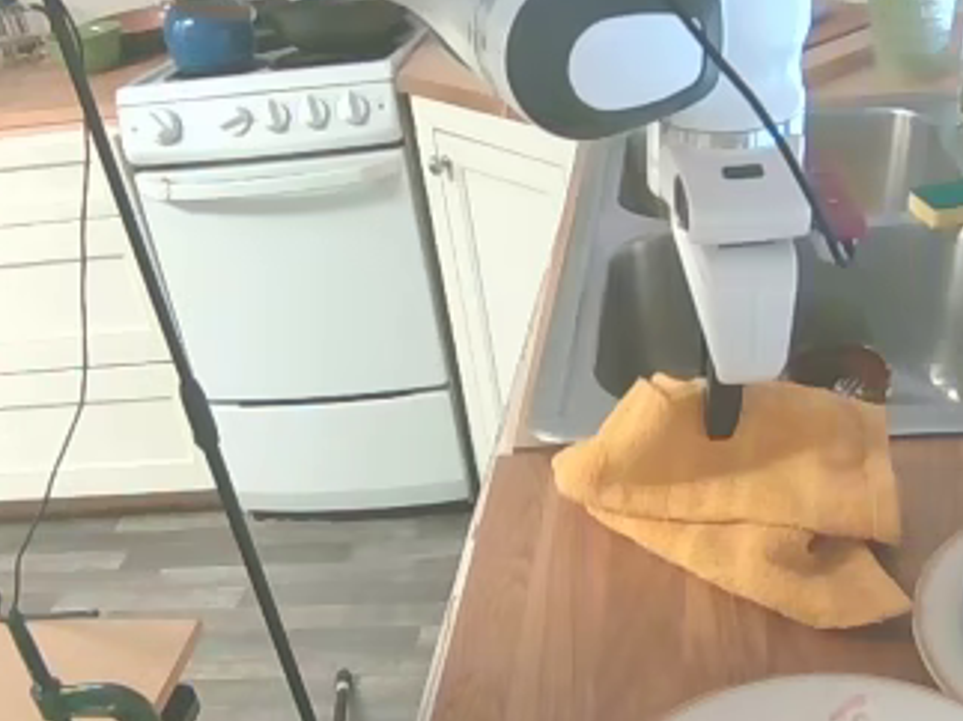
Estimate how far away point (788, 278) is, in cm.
60.5
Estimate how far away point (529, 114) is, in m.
0.569
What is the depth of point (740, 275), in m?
0.604
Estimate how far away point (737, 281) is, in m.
0.605
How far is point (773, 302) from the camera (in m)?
0.609
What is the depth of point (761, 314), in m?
0.611
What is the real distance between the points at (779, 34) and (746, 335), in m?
0.152
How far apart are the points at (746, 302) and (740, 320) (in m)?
0.010
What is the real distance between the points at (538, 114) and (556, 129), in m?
0.012
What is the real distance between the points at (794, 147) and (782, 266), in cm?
7.0
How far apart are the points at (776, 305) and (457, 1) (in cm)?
23.0
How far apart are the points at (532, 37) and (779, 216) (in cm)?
15.3
